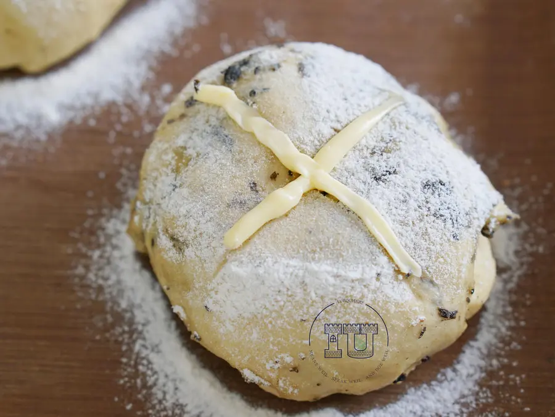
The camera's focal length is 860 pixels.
**Question:** Hey, how wide's the piping cross on dough at 306,171? [cm] No need to be exact.
**Answer:** 9 cm

**Question:** Quick check: width of the round bread dough ball at 320,246? [cm] No need to be exact.
**Answer:** 12 cm

**Question:** Depth of the round bread dough ball at 320,246 from the viewer? [cm] No need to be exact.
**Answer:** 28 cm

